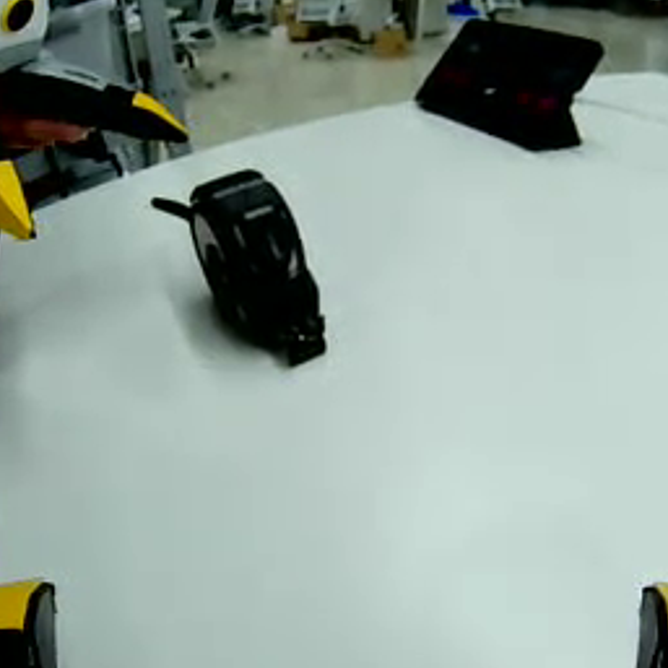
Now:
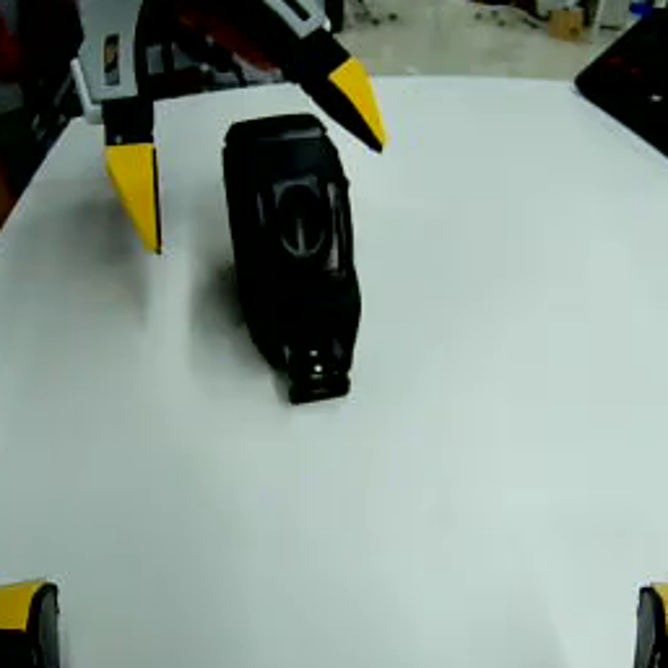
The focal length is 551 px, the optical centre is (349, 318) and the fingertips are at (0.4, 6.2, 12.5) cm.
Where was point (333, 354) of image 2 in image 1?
[308, 326]
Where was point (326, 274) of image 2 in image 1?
[288, 273]
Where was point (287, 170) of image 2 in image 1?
[248, 206]
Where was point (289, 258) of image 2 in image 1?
[268, 263]
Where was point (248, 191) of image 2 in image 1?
[225, 225]
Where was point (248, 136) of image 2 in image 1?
[210, 193]
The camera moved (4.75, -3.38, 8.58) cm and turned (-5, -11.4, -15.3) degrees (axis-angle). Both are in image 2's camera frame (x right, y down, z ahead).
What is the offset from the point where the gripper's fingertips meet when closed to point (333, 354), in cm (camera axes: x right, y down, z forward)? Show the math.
Same point in image 1: (308, 326)
Lens distortion: small
Corrected for the turn = (308, 326) rotated by (5, 11.4, 15.3) degrees = (423, 282)
Shift in x = 423 - 333 = 90 px
Pixels from centre = 423 - 349 = 74 px
Depth = (focal length * move right - pixels from centre * move ahead) / shift = (551 * 4.75 - 74 * 8.58) / 90 = (2617.25 - 634.92) / 90 = 1982.33 / 90 = 22.0 cm
Right of the camera = (x - centre x) * depth / focal length = (333 - 349) * 22.0 / 551 = -0.6 cm
Down from the camera = (y - centre y) * depth / focal length = (354 - 318) * 22.0 / 551 = 1.4 cm
From the fingertips = (right, down, depth) - fingertips = (-0.6, 1.4, 22.0) - (0.4, 6.2, 12.5) = (-1.0, -4.8, 9.5) cm
Between the fingers? no
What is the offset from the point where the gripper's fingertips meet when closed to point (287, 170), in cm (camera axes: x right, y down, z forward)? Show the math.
Same point in image 1: (248, 206)
Lens distortion: small
Corrected for the turn = (248, 206) rotated by (5, 11.4, 15.3) degrees = (396, 148)
Shift in x = 396 - 287 = 109 px
Pixels from centre = 396 - 349 = 47 px
Depth = (focal length * move right - pixels from centre * move ahead) / shift = (551 * 4.75 - 47 * 8.58) / 109 = (2617.25 - 403.26) / 109 = 2213.99 / 109 = 20.3 cm
Right of the camera ≈ -2.4 cm
Down from the camera ≈ -5.7 cm
From the fingertips = (right, down, depth) - fingertips = (-2.4, -5.7, 20.3) - (0.4, 6.2, 12.5) = (-2.8, -11.9, 7.8) cm
Between the fingers? no
